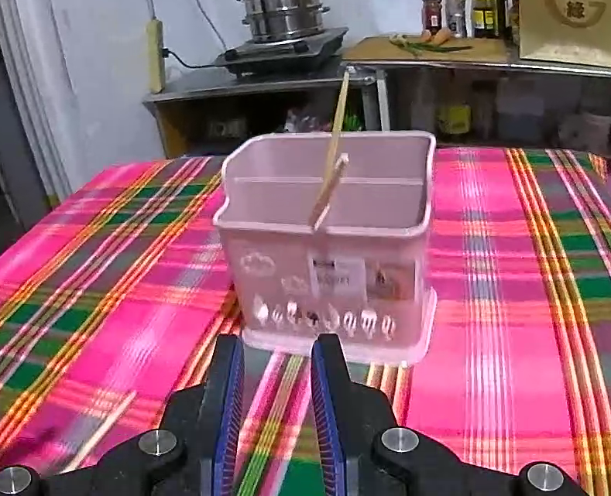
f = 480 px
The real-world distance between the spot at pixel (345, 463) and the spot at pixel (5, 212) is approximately 2.879 m.
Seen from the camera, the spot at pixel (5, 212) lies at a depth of 2.360 m.
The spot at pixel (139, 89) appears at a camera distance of 1.379 m.
